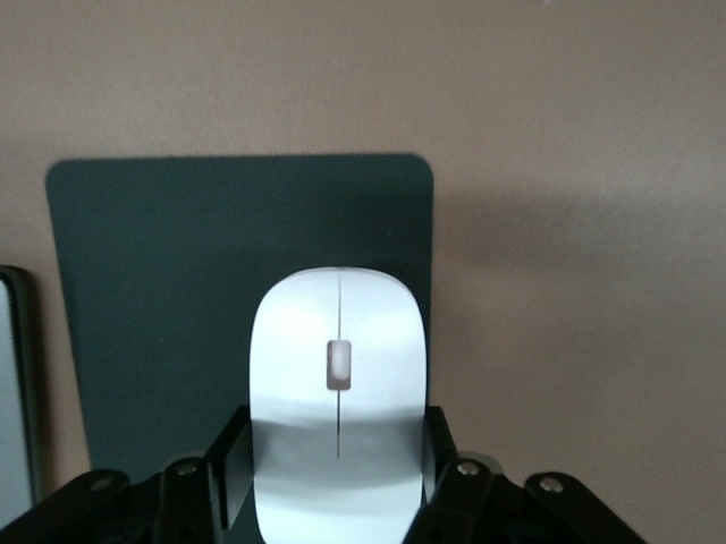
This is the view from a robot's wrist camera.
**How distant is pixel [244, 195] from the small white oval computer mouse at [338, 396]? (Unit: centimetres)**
9.5

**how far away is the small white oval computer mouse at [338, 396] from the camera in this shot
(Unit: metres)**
0.134

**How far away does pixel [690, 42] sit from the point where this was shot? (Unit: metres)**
0.170

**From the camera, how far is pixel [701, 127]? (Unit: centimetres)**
17.6

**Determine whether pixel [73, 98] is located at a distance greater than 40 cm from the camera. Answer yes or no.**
No.

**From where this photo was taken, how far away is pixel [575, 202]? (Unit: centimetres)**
18.2

